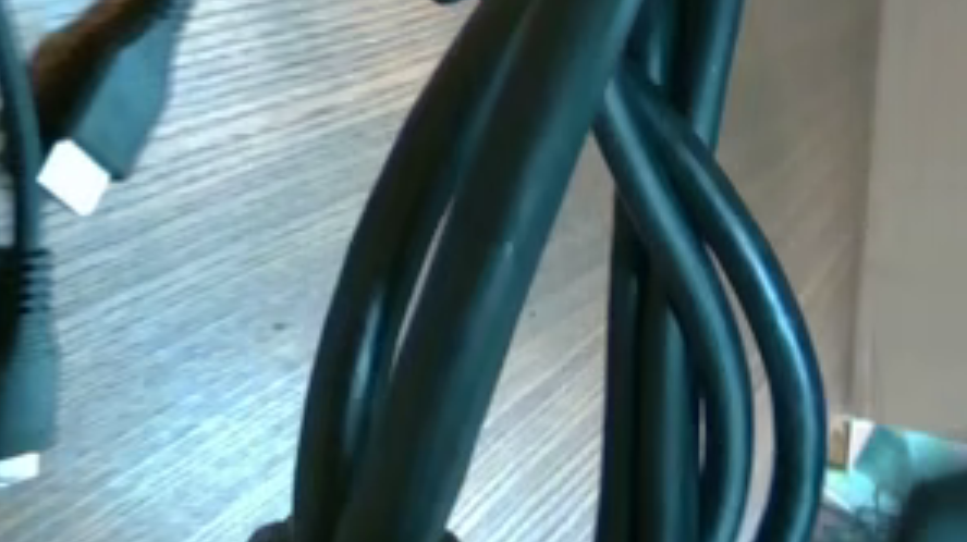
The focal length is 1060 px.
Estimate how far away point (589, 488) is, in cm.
44.2
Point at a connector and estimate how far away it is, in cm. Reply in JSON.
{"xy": [125, 83], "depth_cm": 20.4}
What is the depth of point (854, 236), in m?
0.803
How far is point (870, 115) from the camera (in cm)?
79.0
